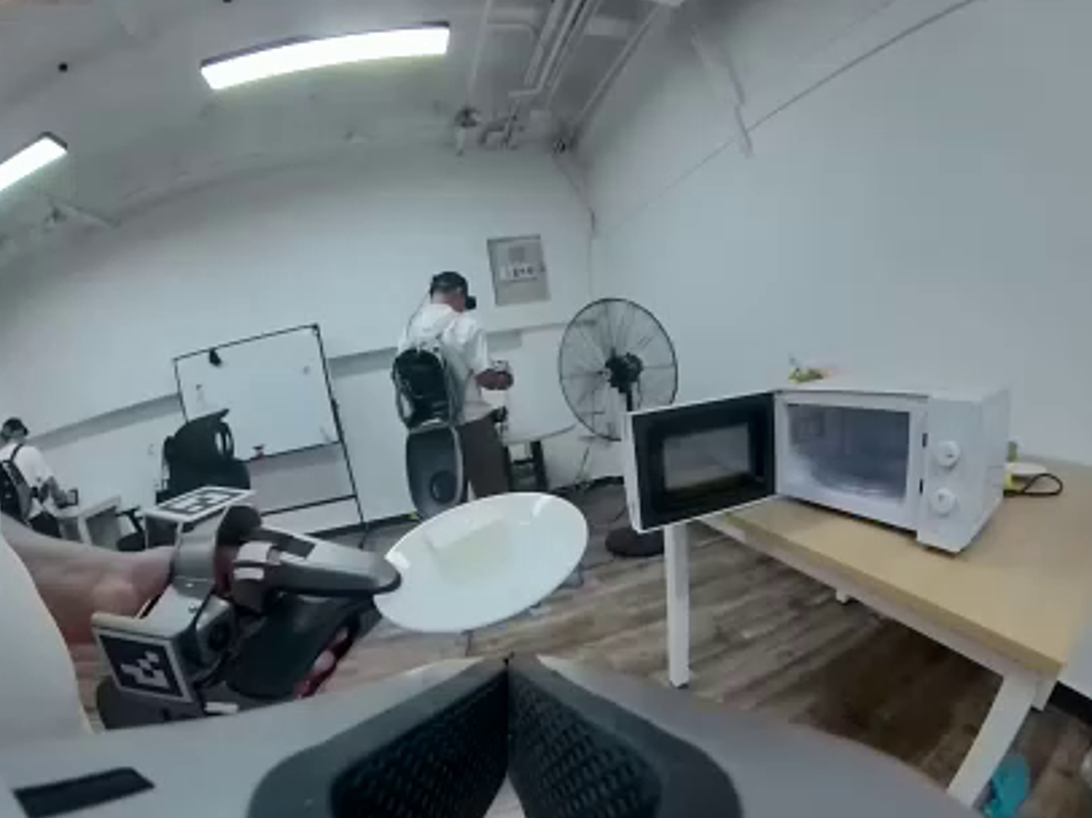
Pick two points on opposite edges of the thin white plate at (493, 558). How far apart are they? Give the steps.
True span: about 14.4 cm
Opposite edges: (383, 612), (580, 513)
Apparent span = sqrt((580 - 383)^2 + (612 - 513)^2) = 220 px
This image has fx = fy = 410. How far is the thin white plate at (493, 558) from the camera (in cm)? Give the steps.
Distance from the camera = focal length * true span / apparent span = 410 * 14.4 / 220 = 26.8 cm
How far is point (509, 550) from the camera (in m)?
0.269
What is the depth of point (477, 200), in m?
2.846
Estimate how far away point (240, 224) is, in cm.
247.5
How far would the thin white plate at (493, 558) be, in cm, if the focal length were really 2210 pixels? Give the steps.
Distance from the camera = focal length * true span / apparent span = 2210 * 14.4 / 220 = 144.7 cm
